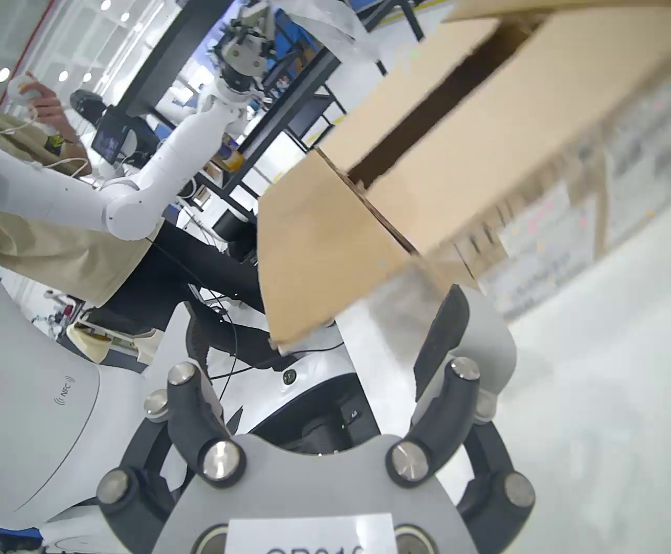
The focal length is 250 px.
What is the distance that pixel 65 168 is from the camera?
2.029 ft

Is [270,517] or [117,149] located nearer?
[270,517]

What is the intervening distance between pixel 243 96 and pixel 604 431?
706mm

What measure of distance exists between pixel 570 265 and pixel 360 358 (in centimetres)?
25.2

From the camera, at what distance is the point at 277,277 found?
25.6 cm

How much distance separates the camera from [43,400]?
28.9cm

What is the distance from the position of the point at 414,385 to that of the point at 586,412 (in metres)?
0.151

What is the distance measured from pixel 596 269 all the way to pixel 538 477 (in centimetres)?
18.9

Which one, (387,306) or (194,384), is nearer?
(194,384)

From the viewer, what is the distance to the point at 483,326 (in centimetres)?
8.2

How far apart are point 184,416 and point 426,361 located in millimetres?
78

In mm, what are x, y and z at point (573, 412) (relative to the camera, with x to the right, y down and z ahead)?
(200, 101, 198)

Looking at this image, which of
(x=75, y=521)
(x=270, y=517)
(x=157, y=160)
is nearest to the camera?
(x=270, y=517)

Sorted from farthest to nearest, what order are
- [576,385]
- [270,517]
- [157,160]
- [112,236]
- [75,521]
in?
[112,236] > [157,160] > [75,521] > [576,385] > [270,517]

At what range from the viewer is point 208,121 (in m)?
0.504

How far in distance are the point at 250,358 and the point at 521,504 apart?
3.418 ft

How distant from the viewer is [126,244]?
0.699m

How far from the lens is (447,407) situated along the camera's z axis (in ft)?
0.224

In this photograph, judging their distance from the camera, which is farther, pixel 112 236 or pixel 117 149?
pixel 117 149

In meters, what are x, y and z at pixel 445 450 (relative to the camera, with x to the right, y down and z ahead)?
(0.029, 0.041, 0.063)

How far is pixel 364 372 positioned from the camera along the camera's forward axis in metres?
0.345

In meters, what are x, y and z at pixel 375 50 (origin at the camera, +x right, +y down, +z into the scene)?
(0.072, -0.362, 0.362)

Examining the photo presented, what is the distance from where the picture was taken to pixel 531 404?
0.219 meters
